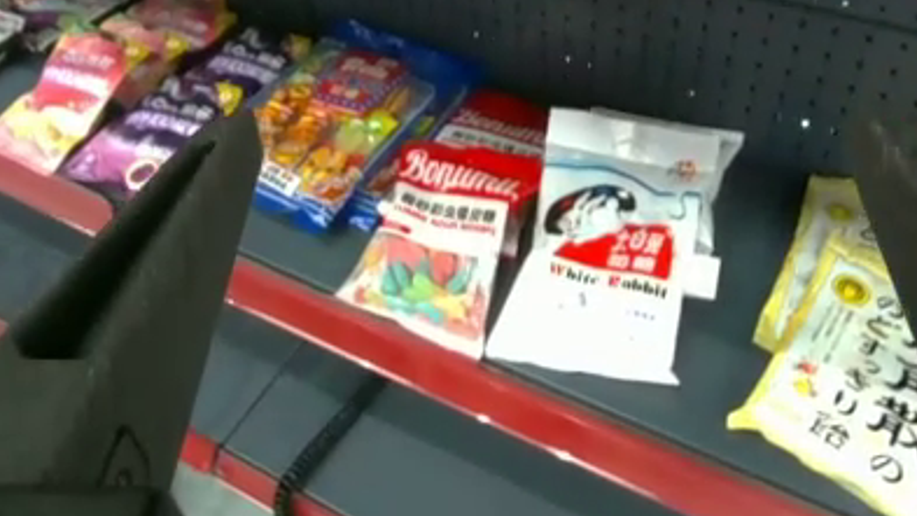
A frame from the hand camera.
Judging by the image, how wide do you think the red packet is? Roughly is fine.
10 cm
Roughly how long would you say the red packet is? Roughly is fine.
16 cm
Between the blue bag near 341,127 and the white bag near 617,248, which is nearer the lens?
The white bag
